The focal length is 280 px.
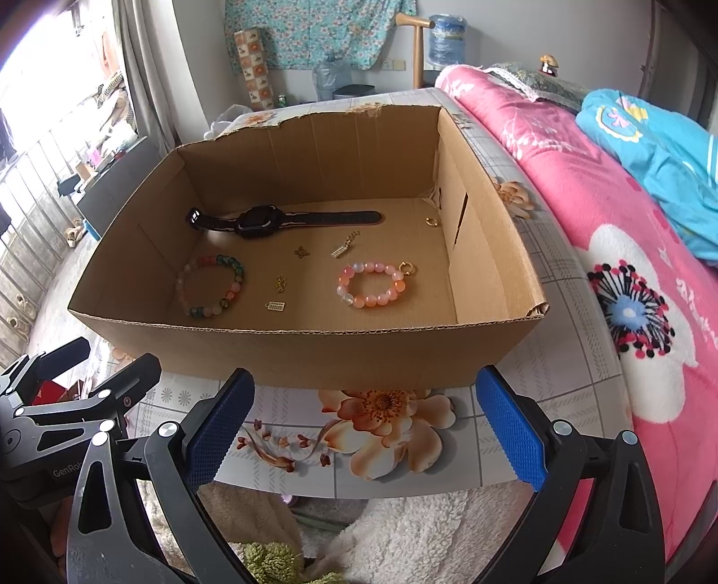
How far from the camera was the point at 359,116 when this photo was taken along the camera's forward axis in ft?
0.767

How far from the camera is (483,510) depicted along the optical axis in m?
0.151

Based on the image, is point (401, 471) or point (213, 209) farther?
point (213, 209)

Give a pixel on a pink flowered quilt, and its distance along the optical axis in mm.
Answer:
(584, 201), 249 mm

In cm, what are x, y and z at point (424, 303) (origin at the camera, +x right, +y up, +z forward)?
(5.3, -0.4, 23.1)

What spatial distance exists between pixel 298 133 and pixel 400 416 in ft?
0.917

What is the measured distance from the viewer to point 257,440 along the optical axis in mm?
177

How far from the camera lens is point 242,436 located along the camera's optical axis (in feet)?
0.586

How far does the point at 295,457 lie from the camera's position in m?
0.170

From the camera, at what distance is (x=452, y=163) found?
213mm

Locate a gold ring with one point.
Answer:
(406, 267)

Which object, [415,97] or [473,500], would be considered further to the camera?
[415,97]

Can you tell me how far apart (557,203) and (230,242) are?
41.8cm

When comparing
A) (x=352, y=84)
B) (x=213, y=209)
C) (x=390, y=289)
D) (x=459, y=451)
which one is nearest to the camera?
(x=459, y=451)

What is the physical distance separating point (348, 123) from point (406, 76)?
2019 millimetres

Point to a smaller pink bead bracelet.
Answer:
[372,284]

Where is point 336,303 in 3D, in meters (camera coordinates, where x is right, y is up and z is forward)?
(-0.021, -0.004, 0.236)

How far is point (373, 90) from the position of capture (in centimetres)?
142.4

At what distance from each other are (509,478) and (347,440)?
4.83 inches

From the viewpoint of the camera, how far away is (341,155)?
10.63 inches
